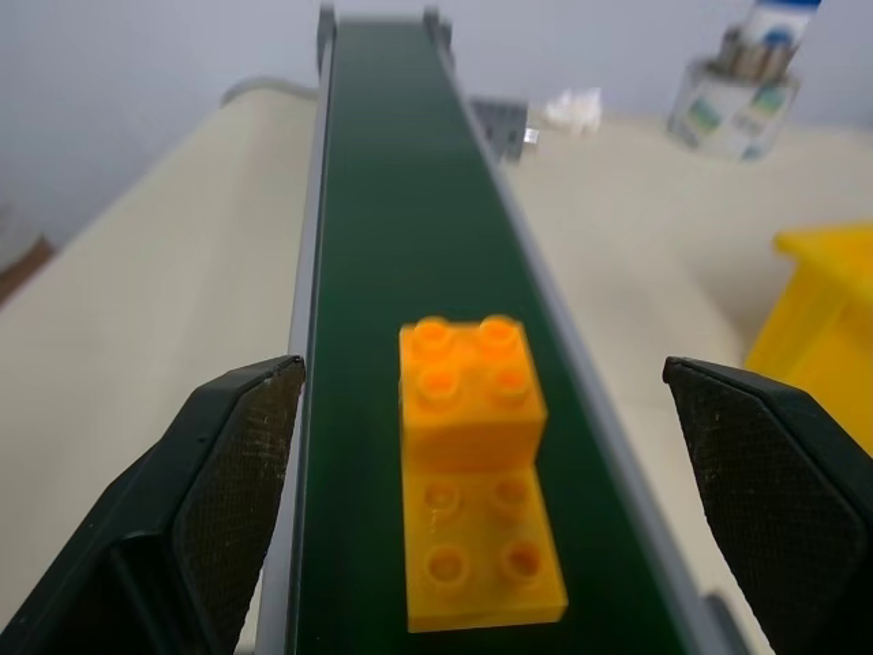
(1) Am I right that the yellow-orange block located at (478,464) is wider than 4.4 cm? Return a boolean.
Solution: false
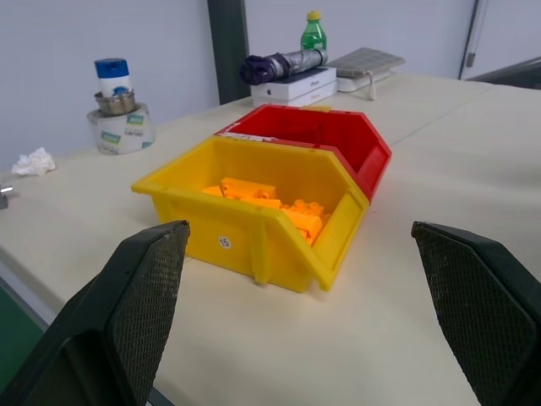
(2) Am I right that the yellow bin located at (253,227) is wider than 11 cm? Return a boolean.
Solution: true
